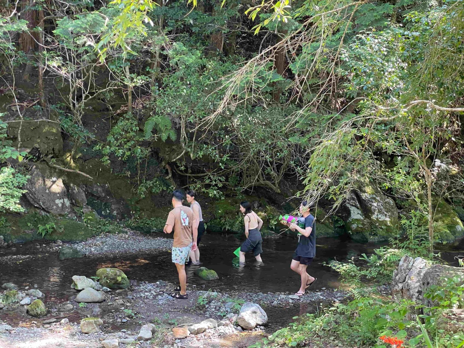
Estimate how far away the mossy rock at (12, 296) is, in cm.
695.3
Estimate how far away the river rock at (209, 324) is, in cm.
613.7
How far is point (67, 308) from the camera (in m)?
6.773
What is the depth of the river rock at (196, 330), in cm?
590.6
